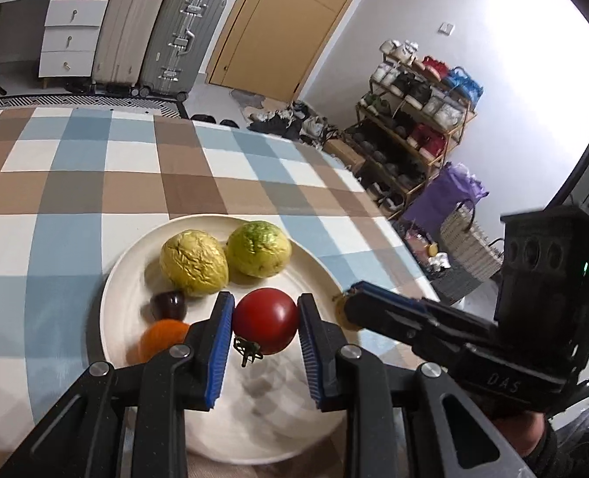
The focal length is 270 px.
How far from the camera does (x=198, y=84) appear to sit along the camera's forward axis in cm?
175.1

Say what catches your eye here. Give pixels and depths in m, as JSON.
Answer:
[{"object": "red tomato", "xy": [266, 320], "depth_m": 0.110}, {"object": "dark cherry", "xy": [167, 305], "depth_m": 0.154}, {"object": "small orange", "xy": [163, 337], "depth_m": 0.124}, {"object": "plate", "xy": [114, 279], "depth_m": 0.144}]

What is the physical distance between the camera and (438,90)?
1.214m

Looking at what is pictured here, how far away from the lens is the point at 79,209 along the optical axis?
18.3 centimetres

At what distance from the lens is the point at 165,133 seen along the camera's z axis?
32.2cm

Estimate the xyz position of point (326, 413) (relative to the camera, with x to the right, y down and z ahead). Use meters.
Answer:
(0.026, 0.125, 0.164)

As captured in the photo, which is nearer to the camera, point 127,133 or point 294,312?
point 294,312

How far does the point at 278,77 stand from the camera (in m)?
2.107

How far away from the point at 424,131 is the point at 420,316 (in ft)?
4.987

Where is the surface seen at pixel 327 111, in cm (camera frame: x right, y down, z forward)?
(31.5, -112.0, 218.1)

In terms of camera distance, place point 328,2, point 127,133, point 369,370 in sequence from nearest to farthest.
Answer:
1. point 369,370
2. point 127,133
3. point 328,2

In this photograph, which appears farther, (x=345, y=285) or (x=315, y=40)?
(x=315, y=40)

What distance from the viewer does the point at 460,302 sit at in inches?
56.91

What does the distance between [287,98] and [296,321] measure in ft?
8.592

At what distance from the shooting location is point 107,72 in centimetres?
100.1

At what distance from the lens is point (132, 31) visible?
894 mm

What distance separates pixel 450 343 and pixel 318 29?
8.352 ft

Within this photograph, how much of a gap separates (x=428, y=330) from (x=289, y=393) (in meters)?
0.112
